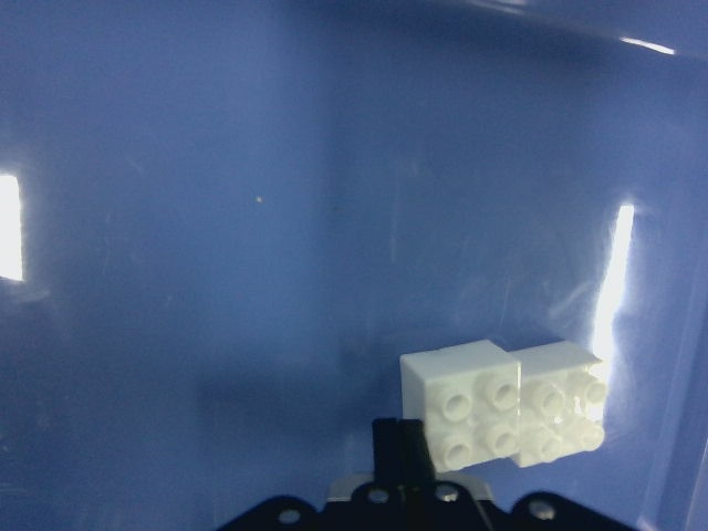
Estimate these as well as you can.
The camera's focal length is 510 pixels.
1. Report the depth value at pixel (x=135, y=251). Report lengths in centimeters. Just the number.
13.4
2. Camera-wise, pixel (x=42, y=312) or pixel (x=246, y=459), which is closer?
pixel (x=42, y=312)
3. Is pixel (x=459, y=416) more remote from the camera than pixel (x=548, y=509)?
Yep
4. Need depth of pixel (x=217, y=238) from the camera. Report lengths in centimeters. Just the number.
13.9
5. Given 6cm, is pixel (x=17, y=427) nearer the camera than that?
Nope
